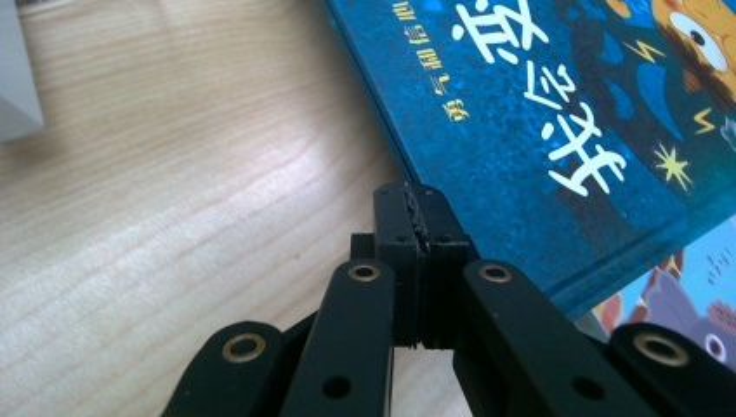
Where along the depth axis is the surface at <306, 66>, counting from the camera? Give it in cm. 13.7 centimeters, roughly.
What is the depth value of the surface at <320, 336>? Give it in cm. It's roughly 5.7 centimeters from the lens.
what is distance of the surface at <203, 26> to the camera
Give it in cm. The camera is 12.9 centimeters from the surface at <203, 26>.
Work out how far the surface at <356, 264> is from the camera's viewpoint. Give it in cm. Its depth is about 7.6 centimeters.
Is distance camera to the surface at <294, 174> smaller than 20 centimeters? Yes.
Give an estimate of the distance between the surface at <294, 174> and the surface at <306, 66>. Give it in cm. 4.3 centimeters or so.
